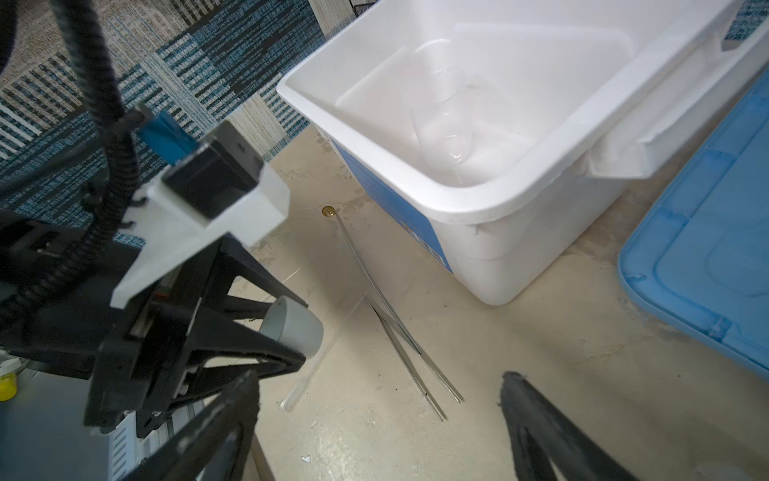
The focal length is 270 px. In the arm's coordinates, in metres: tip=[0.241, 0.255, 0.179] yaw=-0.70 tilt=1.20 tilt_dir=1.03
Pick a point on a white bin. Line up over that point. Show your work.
White bin: at (556, 101)
Going straight down, the gripper lands at: (458, 441)
Offset right in the picture ≈ 0.165 m
Offset up in the picture ≈ 0.261 m
Picture right, in the arm's axes = (cos(yaw), sin(yaw)) = (cos(-0.70), sin(-0.70)) = (0.765, -0.644)
Picture up, in the arm's axes = (-sin(yaw), cos(yaw)) = (0.644, 0.765)
Move = offset right × picture right + offset up × picture up = 0.165 × (0.765, -0.644) + 0.261 × (0.644, 0.765) = (0.294, 0.093) m
New position = tip + move = (0.241, 0.255) + (0.294, 0.093) = (0.535, 0.348) m
Length of the move = √(0.294² + 0.093²) = 0.308 m
Lined up already (within 0.02 m)? 0.308 ≥ 0.02, so no
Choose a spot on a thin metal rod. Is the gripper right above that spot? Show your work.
Thin metal rod: at (329, 211)
Going straight down, the gripper lands at: (458, 441)
Offset right in the picture ≈ -0.141 m
Offset up in the picture ≈ 0.280 m
Picture right, in the arm's axes = (cos(yaw), sin(yaw)) = (cos(-0.70), sin(-0.70)) = (0.765, -0.644)
Picture up, in the arm's axes = (-sin(yaw), cos(yaw)) = (0.644, 0.765)
Move = offset right × picture right + offset up × picture up = -0.141 × (0.765, -0.644) + 0.280 × (0.644, 0.765) = (0.072, 0.305) m
New position = tip + move = (0.241, 0.255) + (0.072, 0.305) = (0.313, 0.560) m
Length of the move = √(0.072² + 0.305²) = 0.313 m
Lined up (within 0.02 m)? 0.313 ≥ 0.02, so no
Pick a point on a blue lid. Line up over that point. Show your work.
Blue lid: at (693, 266)
Going straight down, the gripper lands at: (458, 441)
Offset right in the picture ≈ 0.200 m
Offset up in the picture ≈ 0.094 m
Picture right, in the arm's axes = (cos(yaw), sin(yaw)) = (cos(-0.70), sin(-0.70)) = (0.765, -0.644)
Picture up, in the arm's axes = (-sin(yaw), cos(yaw)) = (0.644, 0.765)
Move = offset right × picture right + offset up × picture up = 0.200 × (0.765, -0.644) + 0.094 × (0.644, 0.765) = (0.214, -0.057) m
New position = tip + move = (0.241, 0.255) + (0.214, -0.057) = (0.455, 0.198) m
Length of the move = √(0.214² + (-0.057)²) = 0.221 m
Lined up already (within 0.02 m)? 0.221 ≥ 0.02, so no
